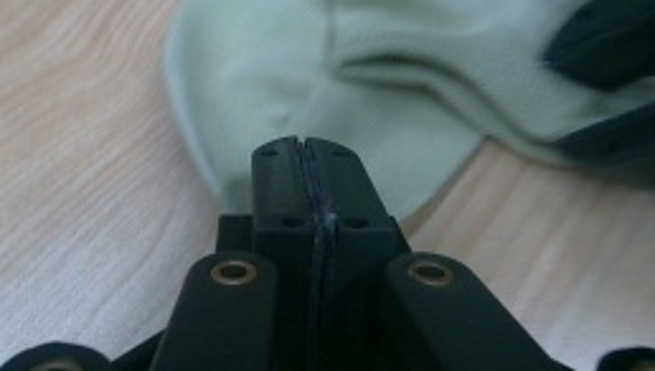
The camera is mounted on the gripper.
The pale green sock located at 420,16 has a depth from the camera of 12.0 cm.
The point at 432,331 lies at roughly 6.4 cm from the camera.
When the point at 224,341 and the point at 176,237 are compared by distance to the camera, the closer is the point at 224,341.
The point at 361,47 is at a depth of 11.4 cm.
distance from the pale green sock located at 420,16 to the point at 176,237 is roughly 7.1 cm
